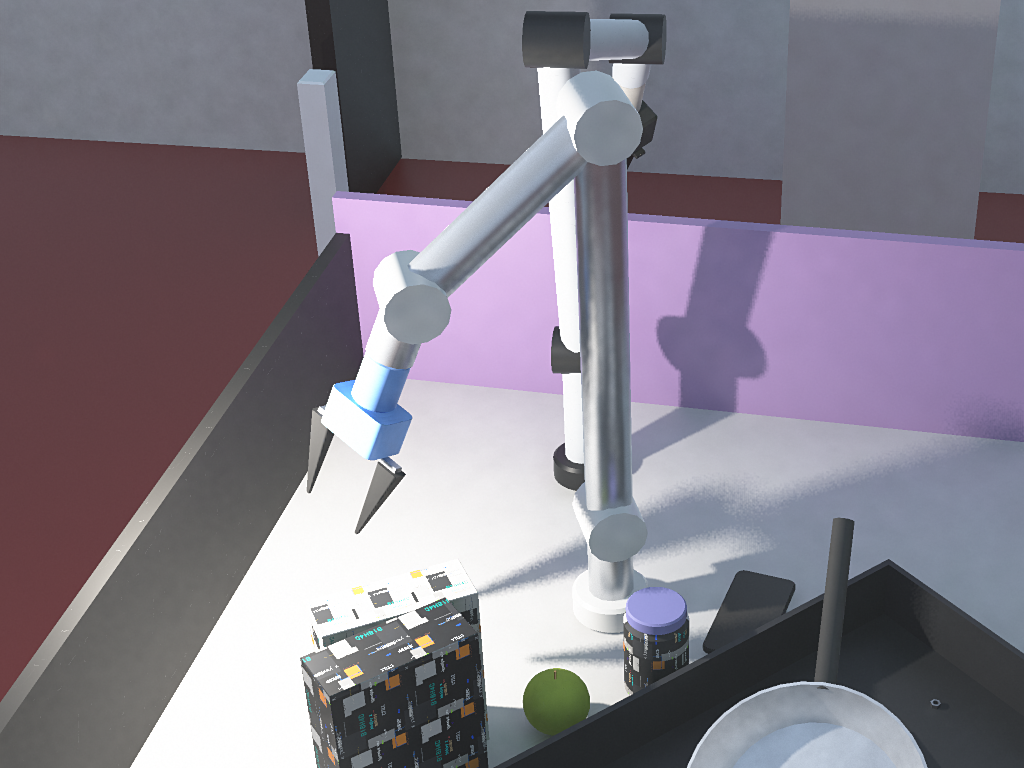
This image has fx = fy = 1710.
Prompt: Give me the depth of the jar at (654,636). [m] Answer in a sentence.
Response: The jar at (654,636) has a depth from the camera of 1.79 m.

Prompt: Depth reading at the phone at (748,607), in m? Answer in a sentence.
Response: The distance from the camera to the phone at (748,607) comes out to 1.97 m.

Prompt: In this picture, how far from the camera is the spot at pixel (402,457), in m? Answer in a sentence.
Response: In this image, the depth of the spot at pixel (402,457) is roughly 2.26 m.

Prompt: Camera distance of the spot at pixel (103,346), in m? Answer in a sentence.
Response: The camera is separated from the spot at pixel (103,346) by 3.88 m.

